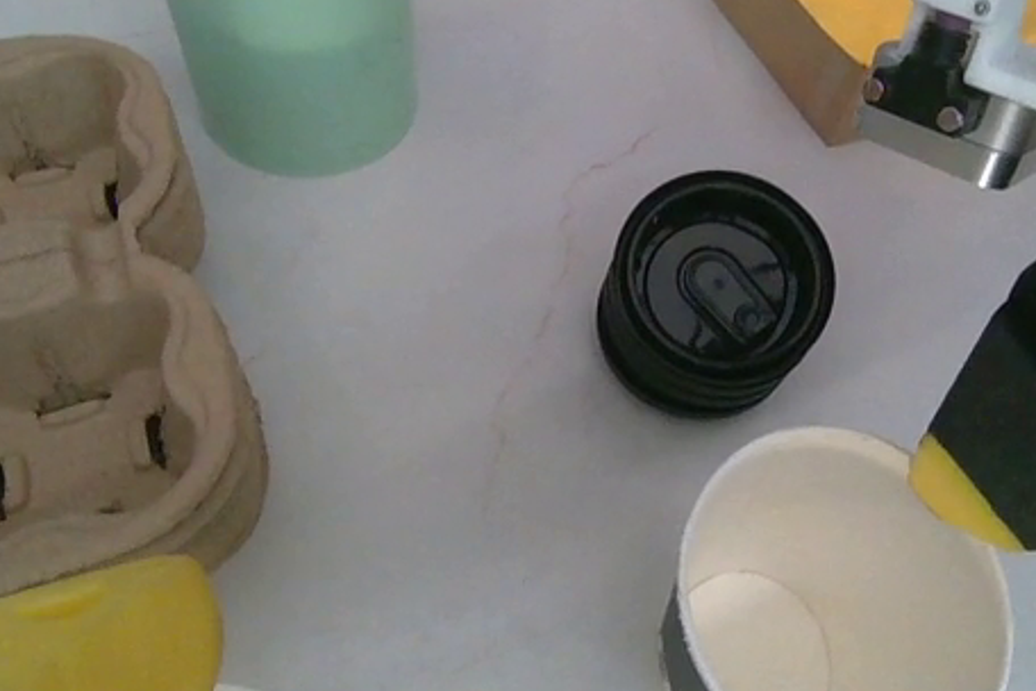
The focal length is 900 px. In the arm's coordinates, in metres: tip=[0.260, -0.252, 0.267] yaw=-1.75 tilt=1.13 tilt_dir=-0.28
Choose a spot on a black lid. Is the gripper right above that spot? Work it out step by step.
Black lid: at (719, 282)
Where the gripper would land: below the picture
Error right in the picture ≈ 0.067 m
Error up in the picture ≈ 0.198 m
Picture right, in the arm's axes = (cos(yaw), sin(yaw)) = (cos(-1.75), sin(-1.75)) = (-0.178, -0.984)
Picture up, in the arm's axes = (-sin(yaw), cos(yaw)) = (0.984, -0.178)
Move = error right × picture right + error up × picture up = 0.067 × (-0.178, -0.984) + 0.198 × (0.984, -0.178) = (0.183, -0.101) m
Goal = tip + move = (0.260, -0.252) + (0.183, -0.101) = (0.443, -0.353) m
Distance to move = √(0.183² + (-0.101)²) = 0.209 m
Lined up (within 0.02 m)? 0.209 ≥ 0.02, so no
